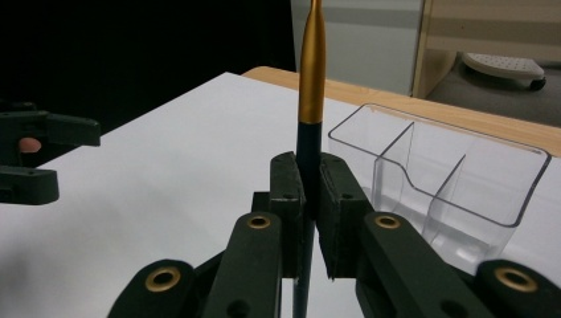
Operator: How much distance separates the camera from the pen @ 312,65?
Robot: roughly 3.4 in
Operator: depth from camera for the spot at 435,224
Robot: roughly 7.5 in
Operator: Can you tell how far the spot at 221,175 is from the camera?
Robot: roughly 14.2 in
Operator: which one closer to camera, the spot at 31,127 or the spot at 533,115?
Robot: the spot at 31,127
Operator: From this vantage point, how far off is the spot at 72,54?
Robot: roughly 35.3 in
Operator: Checking: how far is the spot at 338,47 from my camera right now?
Robot: roughly 60.2 in
